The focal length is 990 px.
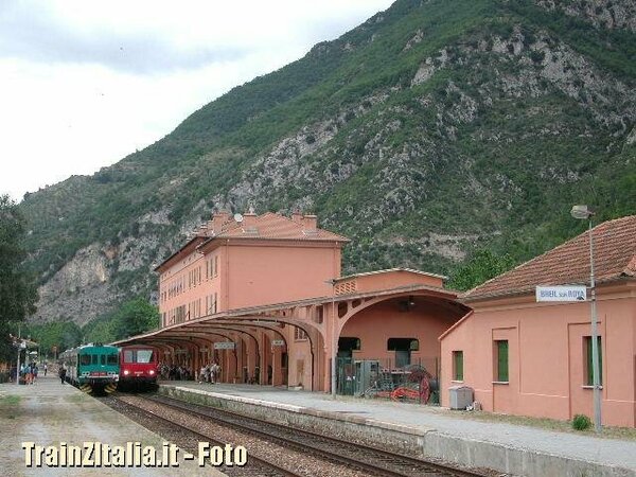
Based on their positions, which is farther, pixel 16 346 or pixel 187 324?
pixel 187 324

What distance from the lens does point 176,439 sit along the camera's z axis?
23.3 m

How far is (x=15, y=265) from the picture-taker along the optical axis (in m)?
30.5

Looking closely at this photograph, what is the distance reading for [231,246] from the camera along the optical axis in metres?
60.3

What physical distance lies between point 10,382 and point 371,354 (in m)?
36.0

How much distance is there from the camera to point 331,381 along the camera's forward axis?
40250 millimetres

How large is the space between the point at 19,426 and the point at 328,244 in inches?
1531

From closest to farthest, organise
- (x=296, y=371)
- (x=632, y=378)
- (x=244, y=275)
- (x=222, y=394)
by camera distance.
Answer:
1. (x=632, y=378)
2. (x=222, y=394)
3. (x=296, y=371)
4. (x=244, y=275)

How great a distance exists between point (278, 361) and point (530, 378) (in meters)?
26.3

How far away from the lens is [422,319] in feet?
146

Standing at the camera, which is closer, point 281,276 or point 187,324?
point 187,324

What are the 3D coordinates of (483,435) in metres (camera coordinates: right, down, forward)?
(3.23, 3.83, 19.28)

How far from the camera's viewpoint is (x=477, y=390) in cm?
2856

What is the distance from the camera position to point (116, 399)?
47312 millimetres

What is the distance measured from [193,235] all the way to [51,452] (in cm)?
5880

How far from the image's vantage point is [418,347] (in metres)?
44.6

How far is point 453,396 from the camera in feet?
93.7

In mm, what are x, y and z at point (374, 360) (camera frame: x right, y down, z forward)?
(2262, 4884, 39531)

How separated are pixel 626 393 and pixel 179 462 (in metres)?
10.5

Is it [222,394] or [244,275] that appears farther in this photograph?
[244,275]

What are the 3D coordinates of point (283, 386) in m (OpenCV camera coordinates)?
(-1.69, 7.26, 48.62)

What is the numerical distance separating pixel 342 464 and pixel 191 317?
186 ft

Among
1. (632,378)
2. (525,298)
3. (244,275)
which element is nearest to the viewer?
(632,378)
